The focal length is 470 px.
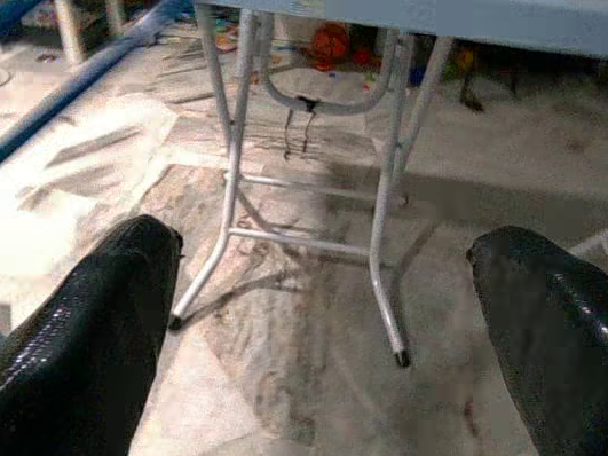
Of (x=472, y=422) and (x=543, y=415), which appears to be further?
(x=472, y=422)

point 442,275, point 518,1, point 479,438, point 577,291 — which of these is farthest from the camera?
point 442,275

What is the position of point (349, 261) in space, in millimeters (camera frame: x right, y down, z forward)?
(113, 84, 1161)

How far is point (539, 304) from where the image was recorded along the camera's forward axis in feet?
0.253

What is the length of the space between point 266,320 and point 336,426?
0.895 feet

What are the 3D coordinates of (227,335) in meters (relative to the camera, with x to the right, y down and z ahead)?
(-0.165, 0.227, 0.971)

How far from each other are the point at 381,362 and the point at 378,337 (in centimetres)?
6.1

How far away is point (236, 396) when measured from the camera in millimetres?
871

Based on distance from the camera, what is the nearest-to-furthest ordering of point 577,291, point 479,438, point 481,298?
1. point 577,291
2. point 481,298
3. point 479,438

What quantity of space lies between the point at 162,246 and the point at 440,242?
1214 mm

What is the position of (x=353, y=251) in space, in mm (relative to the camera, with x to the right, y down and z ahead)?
(109, 51, 1034)

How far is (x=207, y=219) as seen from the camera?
4.028ft

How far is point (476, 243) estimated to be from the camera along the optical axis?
104mm

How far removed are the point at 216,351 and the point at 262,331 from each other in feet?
0.348

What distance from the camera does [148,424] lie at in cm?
81.6

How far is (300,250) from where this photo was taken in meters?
1.179

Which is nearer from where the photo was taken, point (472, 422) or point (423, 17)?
point (423, 17)

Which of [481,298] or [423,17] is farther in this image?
[423,17]

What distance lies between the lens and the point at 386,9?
1.423ft

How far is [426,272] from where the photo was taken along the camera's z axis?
1.150 meters

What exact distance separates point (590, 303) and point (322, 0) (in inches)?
17.01

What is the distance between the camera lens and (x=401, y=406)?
0.884 meters

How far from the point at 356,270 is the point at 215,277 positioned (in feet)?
1.131
